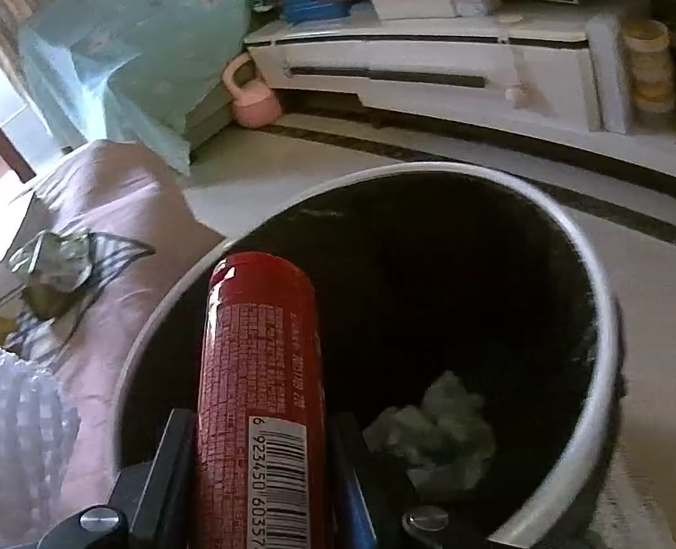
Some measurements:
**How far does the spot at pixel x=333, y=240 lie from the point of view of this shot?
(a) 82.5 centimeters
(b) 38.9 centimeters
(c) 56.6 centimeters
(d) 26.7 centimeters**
(d)

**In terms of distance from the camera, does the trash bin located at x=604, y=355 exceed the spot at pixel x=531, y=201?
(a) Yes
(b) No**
(b)

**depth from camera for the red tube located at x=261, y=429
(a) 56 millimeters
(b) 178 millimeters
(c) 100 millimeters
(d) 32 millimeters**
(c)

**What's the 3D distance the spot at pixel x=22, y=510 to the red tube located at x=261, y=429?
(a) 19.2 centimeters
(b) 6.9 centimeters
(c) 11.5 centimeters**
(b)

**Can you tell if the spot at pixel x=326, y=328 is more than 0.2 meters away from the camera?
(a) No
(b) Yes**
(b)

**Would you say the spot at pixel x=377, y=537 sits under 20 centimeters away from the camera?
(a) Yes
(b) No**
(a)

